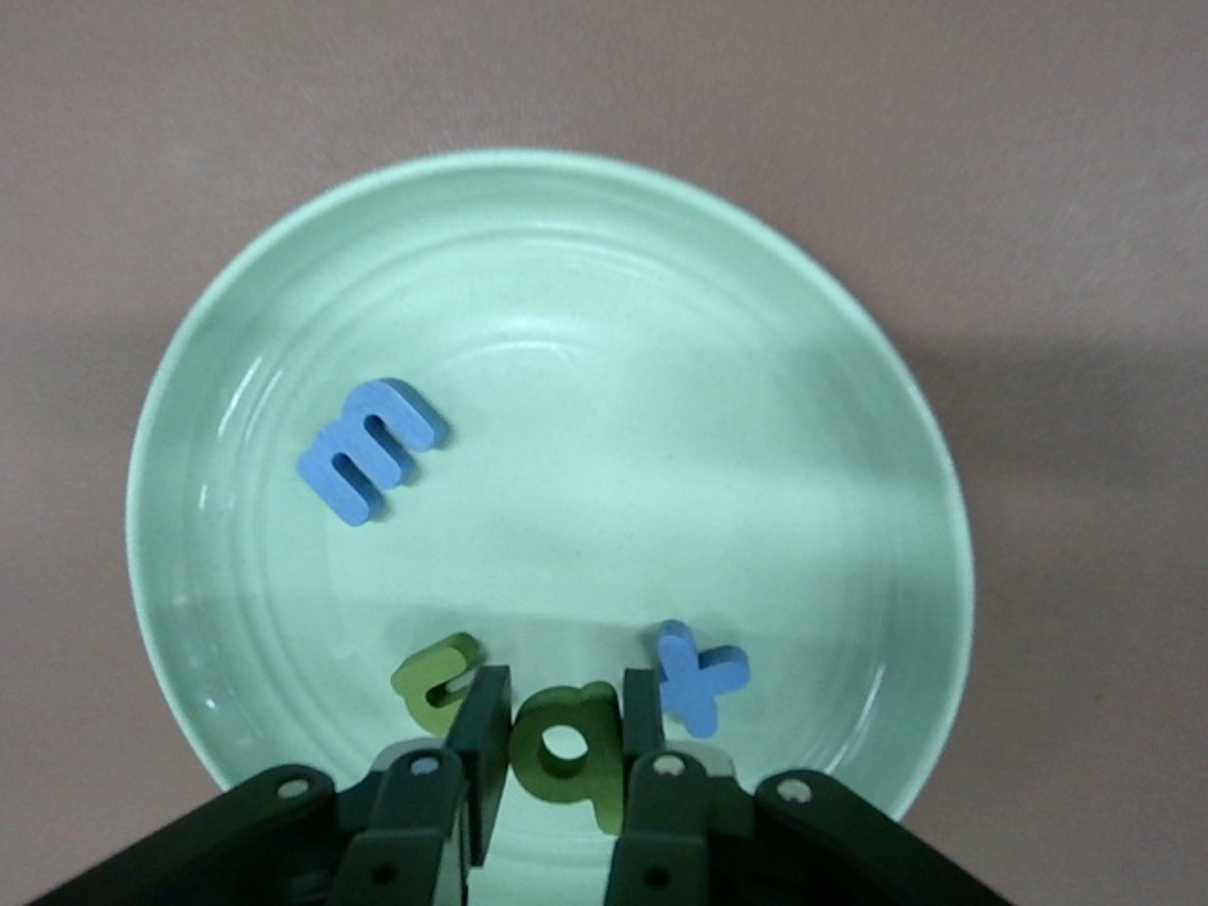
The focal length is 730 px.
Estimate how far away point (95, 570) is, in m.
0.217
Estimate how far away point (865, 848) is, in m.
0.097
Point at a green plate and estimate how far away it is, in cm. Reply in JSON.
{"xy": [693, 442], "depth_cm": 17.7}
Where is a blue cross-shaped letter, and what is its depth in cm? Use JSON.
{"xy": [693, 678], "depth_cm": 18.2}
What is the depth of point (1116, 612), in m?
0.176
